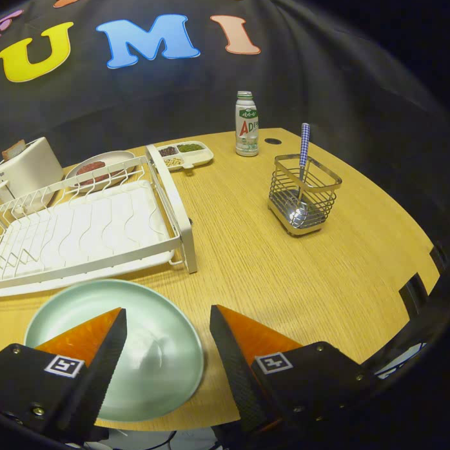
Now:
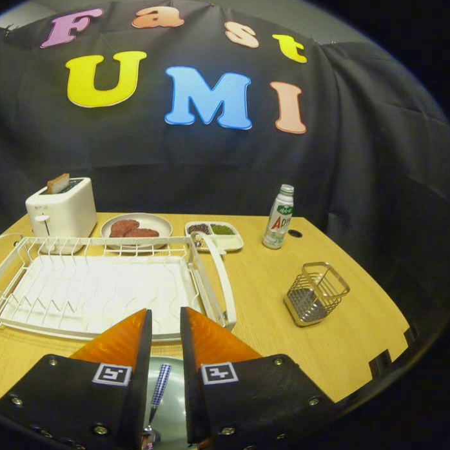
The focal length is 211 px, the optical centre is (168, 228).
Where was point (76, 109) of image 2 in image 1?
[18, 85]
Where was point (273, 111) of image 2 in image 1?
[220, 39]
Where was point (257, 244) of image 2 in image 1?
[230, 154]
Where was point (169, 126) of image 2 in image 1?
[114, 70]
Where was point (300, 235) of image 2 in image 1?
[279, 142]
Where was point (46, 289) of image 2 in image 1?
[21, 249]
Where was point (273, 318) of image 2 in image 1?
[260, 228]
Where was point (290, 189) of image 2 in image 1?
[247, 93]
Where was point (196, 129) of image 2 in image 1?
[142, 66]
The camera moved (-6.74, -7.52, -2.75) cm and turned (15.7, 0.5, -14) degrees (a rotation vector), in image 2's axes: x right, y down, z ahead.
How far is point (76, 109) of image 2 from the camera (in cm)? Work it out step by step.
Same point in image 1: (18, 85)
Lens distortion: too large to triangulate
Depth by eye ~ 62.6 cm
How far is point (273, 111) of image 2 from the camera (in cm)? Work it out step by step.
Same point in image 1: (220, 39)
Lens distortion: too large to triangulate
Depth by eye ~ 70.3 cm
